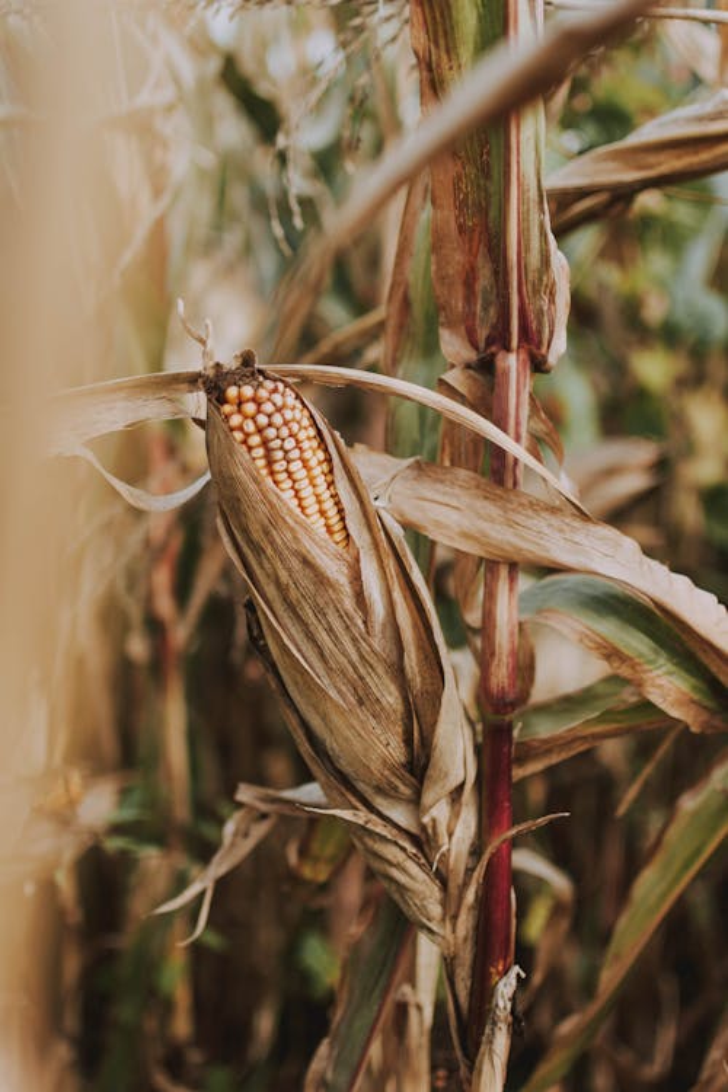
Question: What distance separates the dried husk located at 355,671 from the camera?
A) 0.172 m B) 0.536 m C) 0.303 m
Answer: B)

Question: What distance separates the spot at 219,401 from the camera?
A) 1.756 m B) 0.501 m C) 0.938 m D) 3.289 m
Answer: B)

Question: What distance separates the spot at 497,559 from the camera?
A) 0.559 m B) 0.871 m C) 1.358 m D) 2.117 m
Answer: A)

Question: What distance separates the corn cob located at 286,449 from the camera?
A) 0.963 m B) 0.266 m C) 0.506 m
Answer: C)

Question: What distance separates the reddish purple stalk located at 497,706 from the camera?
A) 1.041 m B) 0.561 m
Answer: B)

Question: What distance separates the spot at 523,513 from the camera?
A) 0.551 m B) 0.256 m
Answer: A)

